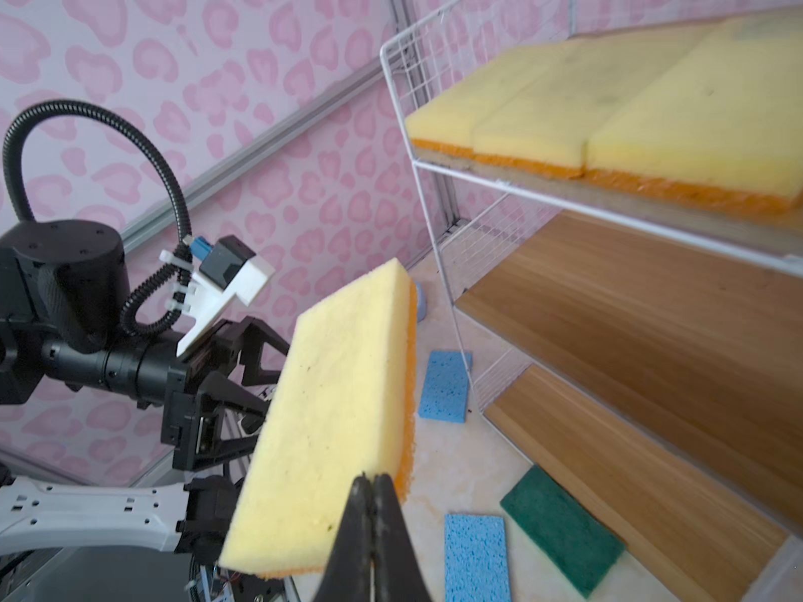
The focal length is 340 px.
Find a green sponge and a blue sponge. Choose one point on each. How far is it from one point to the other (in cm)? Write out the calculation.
Green sponge: pixel (581, 546), depth ≈ 38.1 cm
Blue sponge: pixel (478, 573), depth ≈ 40.5 cm
Offset in the image plane ≈ 11.9 cm
Depth offset = 40.5 - 38.1 = 2.4 cm
Total distance = √(offset in the image plane² + depth offset²) = √(11.9² + 2.4²) = 12.1 cm
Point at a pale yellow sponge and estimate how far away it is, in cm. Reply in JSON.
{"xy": [337, 431], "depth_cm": 11.4}
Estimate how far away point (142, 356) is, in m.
0.262
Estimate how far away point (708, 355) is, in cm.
24.6
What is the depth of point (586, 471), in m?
0.430
